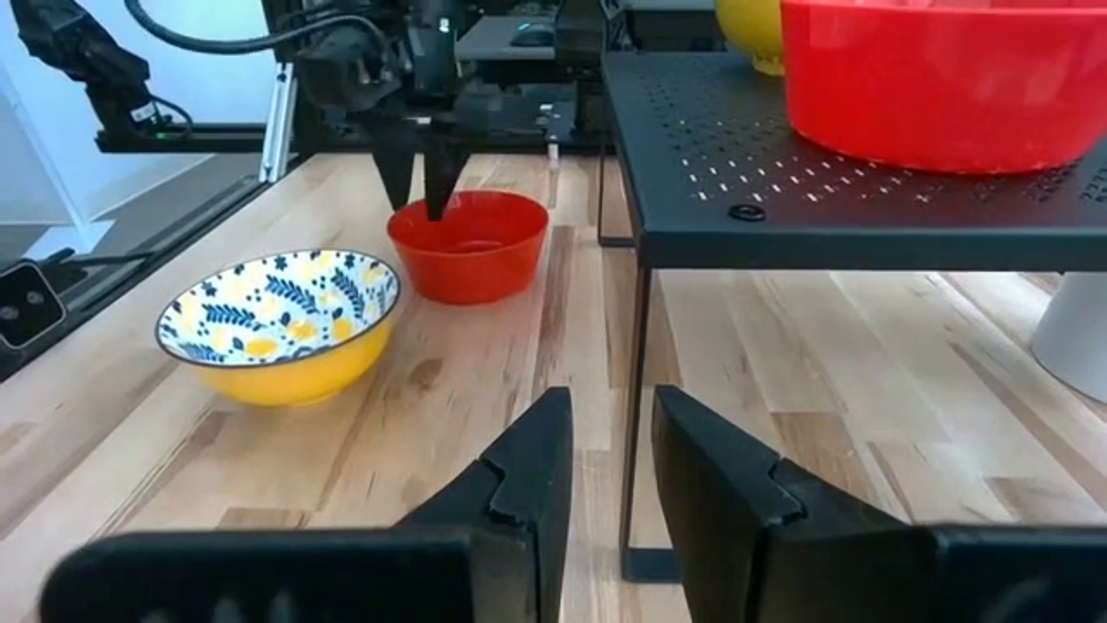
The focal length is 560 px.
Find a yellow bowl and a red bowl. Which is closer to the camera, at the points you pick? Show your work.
Yellow bowl: pixel (748, 26), depth ≈ 32.9 cm
Red bowl: pixel (481, 225), depth ≈ 46.5 cm
Depths: 32.9 < 46.5
Closer to the camera: yellow bowl
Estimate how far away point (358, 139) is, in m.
0.720
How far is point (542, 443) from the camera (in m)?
0.079
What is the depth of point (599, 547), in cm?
24.1
